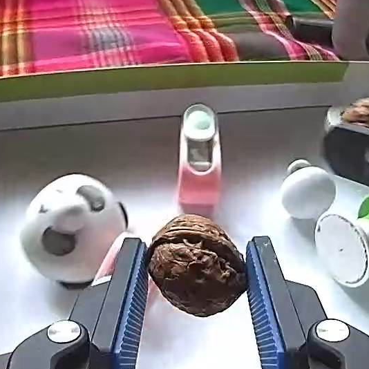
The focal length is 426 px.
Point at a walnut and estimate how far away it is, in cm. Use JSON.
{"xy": [195, 273], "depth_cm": 10.6}
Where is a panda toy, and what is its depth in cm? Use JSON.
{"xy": [72, 228], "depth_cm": 15.3}
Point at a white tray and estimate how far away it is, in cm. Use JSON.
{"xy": [167, 77], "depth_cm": 20.7}
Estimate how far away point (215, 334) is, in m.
0.15
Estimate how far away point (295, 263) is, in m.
0.18
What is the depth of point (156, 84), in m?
0.21
